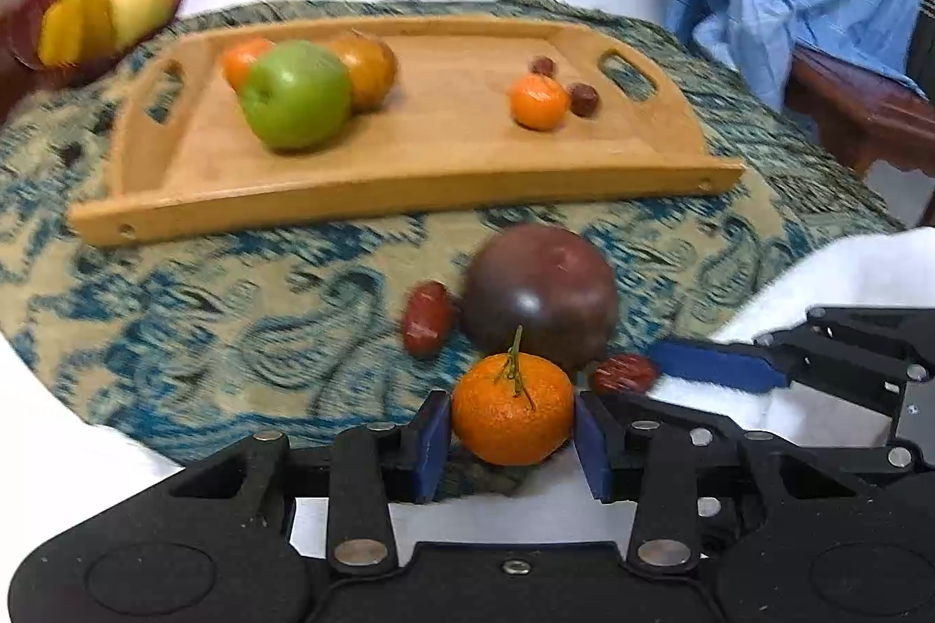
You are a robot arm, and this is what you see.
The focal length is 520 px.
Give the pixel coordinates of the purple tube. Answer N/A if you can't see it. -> N/A
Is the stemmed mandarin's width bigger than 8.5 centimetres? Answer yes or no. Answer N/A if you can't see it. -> no
